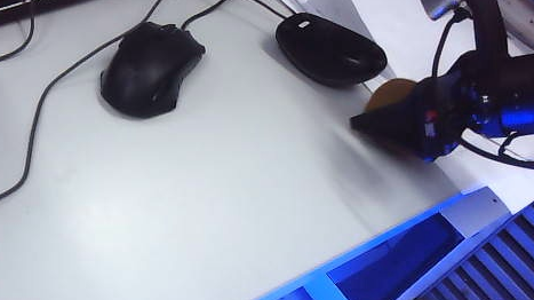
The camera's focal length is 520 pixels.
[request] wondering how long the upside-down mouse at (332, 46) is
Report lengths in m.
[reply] 0.103 m
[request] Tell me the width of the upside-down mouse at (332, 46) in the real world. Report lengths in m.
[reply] 0.059 m
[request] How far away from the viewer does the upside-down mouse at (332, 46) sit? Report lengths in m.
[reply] 0.481 m
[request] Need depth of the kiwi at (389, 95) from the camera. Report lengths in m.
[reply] 0.443 m
